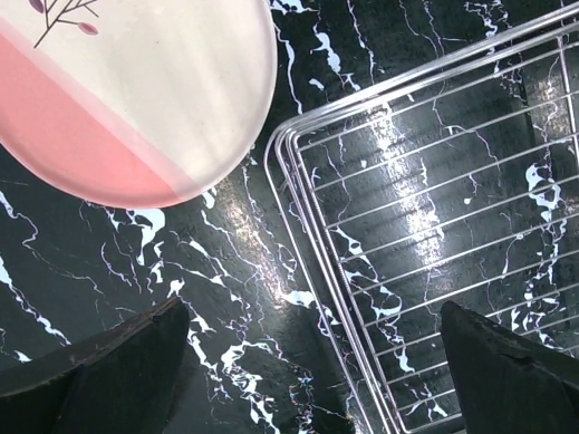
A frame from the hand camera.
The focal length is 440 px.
Q: quick check: the pink-and-cream plate at (121, 79) left or right of the tool tip
Format: JSON
A: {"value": "left"}
Q: Tell me the along-axis distance from the gripper's tips to the pink-and-cream plate at (121, 79). [centimeters] Format: JSON
A: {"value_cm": 20.0}
